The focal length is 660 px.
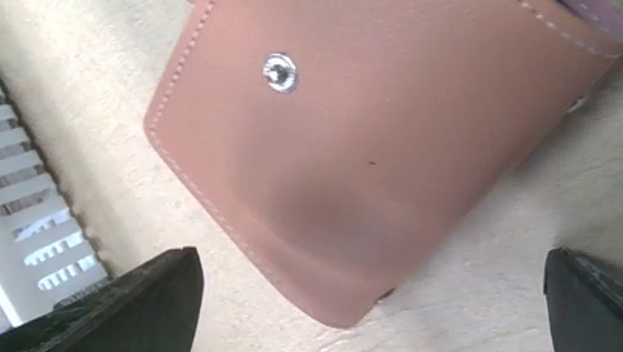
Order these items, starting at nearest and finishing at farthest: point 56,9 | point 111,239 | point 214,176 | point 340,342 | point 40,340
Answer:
point 40,340, point 214,176, point 340,342, point 56,9, point 111,239

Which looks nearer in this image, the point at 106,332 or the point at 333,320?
the point at 106,332

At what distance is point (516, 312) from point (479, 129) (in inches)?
2.26

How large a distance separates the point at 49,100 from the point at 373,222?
5.98 inches

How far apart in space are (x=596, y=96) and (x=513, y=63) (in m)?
0.028

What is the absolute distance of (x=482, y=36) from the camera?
11.2 cm

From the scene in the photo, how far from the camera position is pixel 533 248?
148 millimetres

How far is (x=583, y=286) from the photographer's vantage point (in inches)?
4.52

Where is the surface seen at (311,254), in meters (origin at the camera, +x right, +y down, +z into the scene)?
(0.001, 0.019, 0.162)

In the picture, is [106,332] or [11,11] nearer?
[106,332]

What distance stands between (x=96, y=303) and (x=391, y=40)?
0.068m

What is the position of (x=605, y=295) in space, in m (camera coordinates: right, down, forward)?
(0.050, 0.020, 0.107)

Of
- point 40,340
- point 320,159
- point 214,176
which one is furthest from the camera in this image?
point 214,176

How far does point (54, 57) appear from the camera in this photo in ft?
0.783

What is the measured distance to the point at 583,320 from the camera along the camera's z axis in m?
0.115

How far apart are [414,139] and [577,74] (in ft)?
0.114

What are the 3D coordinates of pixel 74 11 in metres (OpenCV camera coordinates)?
(-0.075, -0.053, 0.224)

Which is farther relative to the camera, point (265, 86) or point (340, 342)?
point (340, 342)

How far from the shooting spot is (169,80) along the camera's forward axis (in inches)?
6.52

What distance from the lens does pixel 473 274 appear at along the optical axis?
0.529 ft

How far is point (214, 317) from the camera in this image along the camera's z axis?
23.4cm

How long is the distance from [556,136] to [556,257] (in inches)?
1.03

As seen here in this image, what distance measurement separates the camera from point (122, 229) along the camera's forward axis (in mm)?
250
